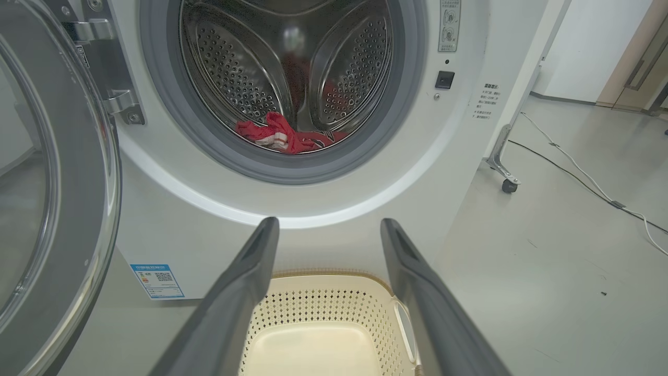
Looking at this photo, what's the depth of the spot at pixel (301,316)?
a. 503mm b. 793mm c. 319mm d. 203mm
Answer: a. 503mm
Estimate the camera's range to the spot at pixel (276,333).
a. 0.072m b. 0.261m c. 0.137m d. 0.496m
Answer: d. 0.496m
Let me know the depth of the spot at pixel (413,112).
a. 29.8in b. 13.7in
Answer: b. 13.7in
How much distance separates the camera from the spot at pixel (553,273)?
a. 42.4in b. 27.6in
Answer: b. 27.6in
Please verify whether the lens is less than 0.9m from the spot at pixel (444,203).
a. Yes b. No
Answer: a. Yes
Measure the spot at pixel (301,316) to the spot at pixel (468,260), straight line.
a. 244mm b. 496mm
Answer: b. 496mm
